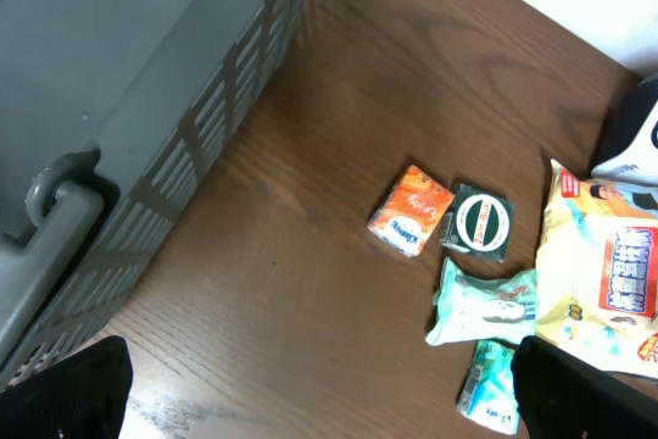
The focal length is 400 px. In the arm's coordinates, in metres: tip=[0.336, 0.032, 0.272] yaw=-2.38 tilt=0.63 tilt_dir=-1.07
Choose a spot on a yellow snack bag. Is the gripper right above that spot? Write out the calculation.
Yellow snack bag: pixel (614, 274)
Going straight down, the gripper lands at: (259, 301)
Error right in the picture ≈ 0.332 m
Error up in the picture ≈ 0.028 m
Picture right, in the arm's axes = (cos(yaw), sin(yaw)) = (cos(-2.38), sin(-2.38)) = (-0.724, -0.690)
Picture up, in the arm's axes = (-sin(yaw), cos(yaw)) = (0.690, -0.724)
Move = error right × picture right + error up × picture up = 0.332 × (-0.724, -0.690) + 0.028 × (0.690, -0.724) = (-0.221, -0.249) m
Target = tip + move = (0.336, 0.032) + (-0.221, -0.249) = (0.115, -0.217) m
Distance to move = √((-0.221)² + (-0.249)²) = 0.333 m
Lined up (within 0.02 m)? 0.333 ≥ 0.02, so no
